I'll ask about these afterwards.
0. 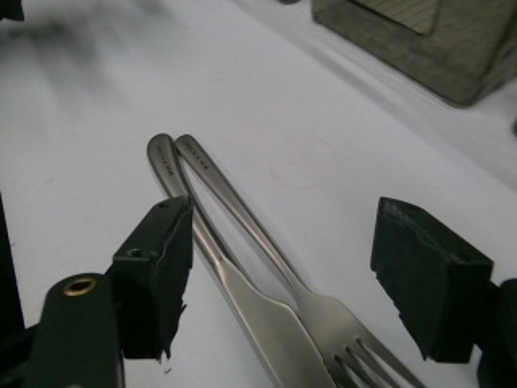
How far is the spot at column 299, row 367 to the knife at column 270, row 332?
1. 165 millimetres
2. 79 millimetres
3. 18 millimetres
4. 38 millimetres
3.
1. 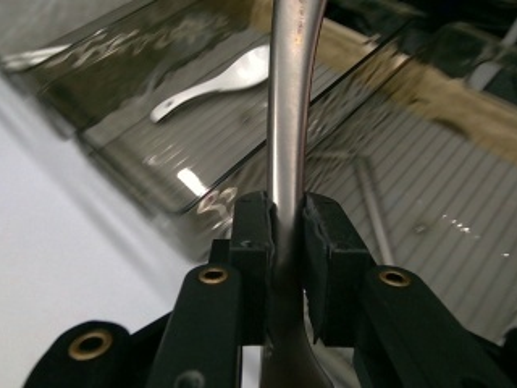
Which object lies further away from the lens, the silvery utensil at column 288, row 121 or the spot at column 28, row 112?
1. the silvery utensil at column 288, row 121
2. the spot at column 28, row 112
2.
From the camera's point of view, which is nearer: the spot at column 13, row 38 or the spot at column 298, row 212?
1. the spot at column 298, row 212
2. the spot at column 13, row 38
1.
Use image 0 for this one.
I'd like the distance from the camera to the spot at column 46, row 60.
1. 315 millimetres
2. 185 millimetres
1.
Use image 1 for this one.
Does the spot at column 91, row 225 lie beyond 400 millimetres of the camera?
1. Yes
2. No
2.
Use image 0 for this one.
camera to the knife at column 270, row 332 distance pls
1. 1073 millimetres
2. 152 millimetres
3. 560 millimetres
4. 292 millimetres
2.
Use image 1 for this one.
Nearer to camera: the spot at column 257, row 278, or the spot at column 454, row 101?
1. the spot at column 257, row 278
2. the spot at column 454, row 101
1.
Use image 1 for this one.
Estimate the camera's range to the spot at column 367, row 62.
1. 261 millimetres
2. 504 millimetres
1.
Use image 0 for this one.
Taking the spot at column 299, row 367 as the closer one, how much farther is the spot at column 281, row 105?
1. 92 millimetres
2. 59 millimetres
1.
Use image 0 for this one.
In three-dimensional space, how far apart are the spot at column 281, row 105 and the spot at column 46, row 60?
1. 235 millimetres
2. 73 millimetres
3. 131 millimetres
1.
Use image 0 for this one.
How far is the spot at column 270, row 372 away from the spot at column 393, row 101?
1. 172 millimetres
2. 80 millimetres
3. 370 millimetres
1.
